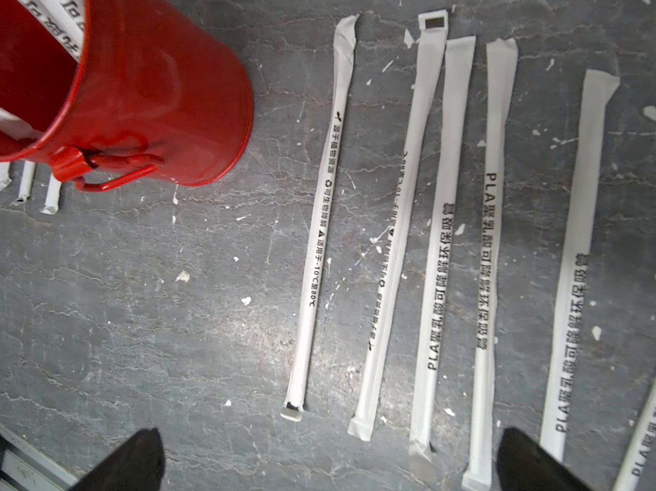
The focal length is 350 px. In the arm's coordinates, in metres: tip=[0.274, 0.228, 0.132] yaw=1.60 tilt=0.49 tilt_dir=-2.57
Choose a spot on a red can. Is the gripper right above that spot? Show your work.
Red can: at (144, 109)
Where the gripper would land: (389, 328)
Error right in the picture ≈ -0.094 m
Error up in the picture ≈ 0.102 m
Picture right, in the arm's axes = (cos(yaw), sin(yaw)) = (cos(1.60), sin(1.60)) = (-0.029, 1.000)
Picture up, in the arm's axes = (-sin(yaw), cos(yaw)) = (-1.000, -0.029)
Move = error right × picture right + error up × picture up = -0.094 × (-0.029, 1.000) + 0.102 × (-1.000, -0.029) = (-0.099, -0.097) m
Target = tip + move = (0.274, 0.228) + (-0.099, -0.097) = (0.175, 0.131) m
Distance to move = √((-0.099)² + (-0.097)²) = 0.139 m
Lined up (within 0.02 m)? 0.139 ≥ 0.02, so no
